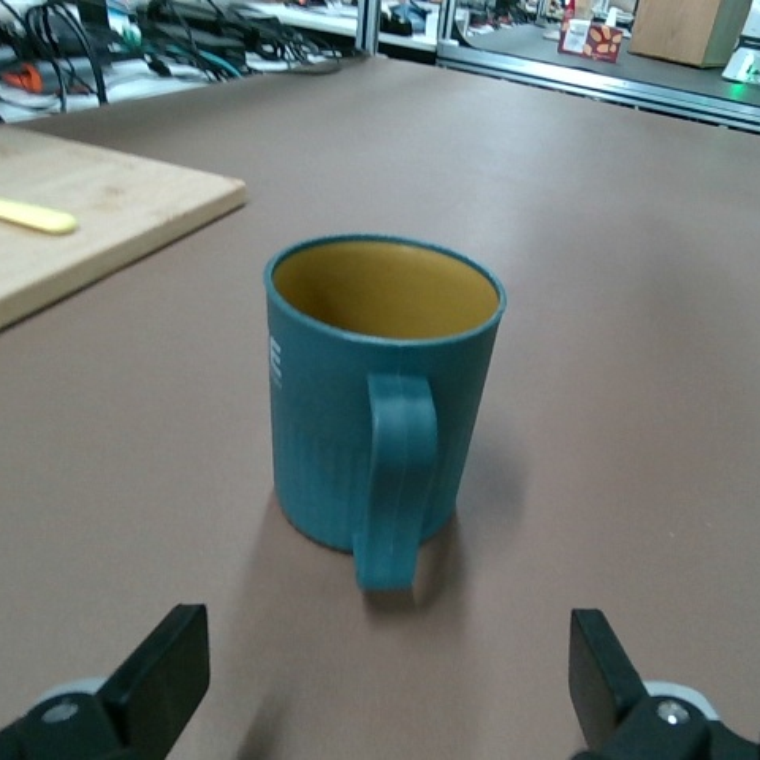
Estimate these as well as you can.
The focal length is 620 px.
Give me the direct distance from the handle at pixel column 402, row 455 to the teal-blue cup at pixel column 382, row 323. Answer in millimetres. 89 mm
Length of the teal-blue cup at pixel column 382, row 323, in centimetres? 11.7 cm
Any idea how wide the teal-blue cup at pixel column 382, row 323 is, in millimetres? 71 mm
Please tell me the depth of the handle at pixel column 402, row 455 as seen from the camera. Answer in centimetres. 16.9 cm
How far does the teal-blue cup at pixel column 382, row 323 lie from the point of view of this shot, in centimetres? 24.6 cm
